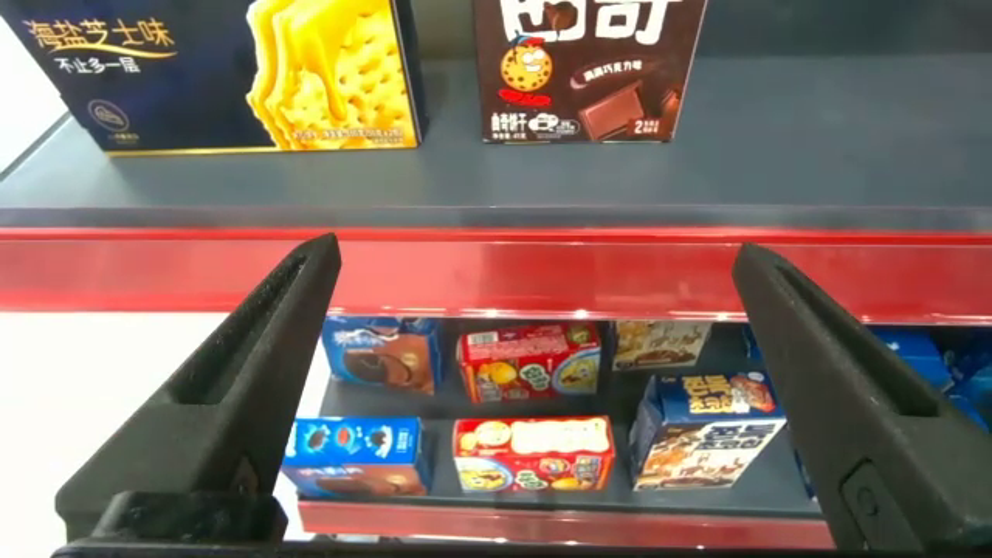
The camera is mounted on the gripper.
[request] Whats the length of the cracker box at (518, 454)
I need it in centimeters.
[reply] 13.8 centimetres.
[request] which is nearer, the chocolate biscuit box at (583, 59) or the cracker box at (518, 454)
[reply] The chocolate biscuit box.
